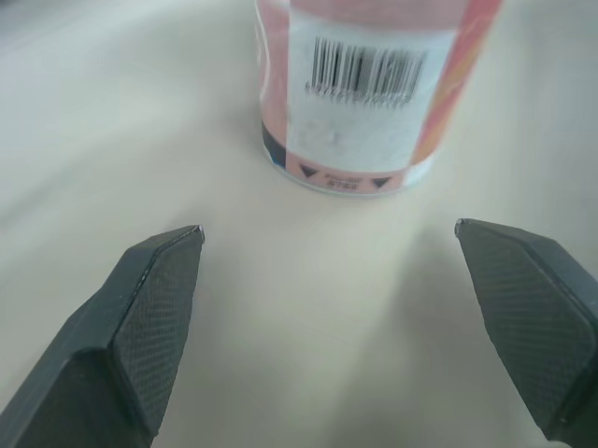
**Question:** Length of the straight line joining the barcode label at pixel [358, 68] and the spot at [300, 400]? Round it.
**Answer:** 8cm.

**Question:** Estimate, in the real 3D scene, the distance from the spot at [137, 295] to the spot at [401, 160]. Round it.
**Answer:** 8cm.

**Question:** Is the barcode label at pixel [358, 68] nearer to the camera than the spot at [430, 165], or the other way round?
**Answer:** The barcode label at pixel [358, 68].

**Question:** How distant is the spot at [430, 165] from the spot at [344, 35]? Round it.
**Answer:** 6cm.

**Question:** Which is nearest the camera out of the spot at [13, 212] and the spot at [137, 295]?
**Answer:** The spot at [137, 295].

**Question:** Has the spot at [358, 94] got more than 20cm of space between it and the camera? (yes/no)
**Answer:** No.

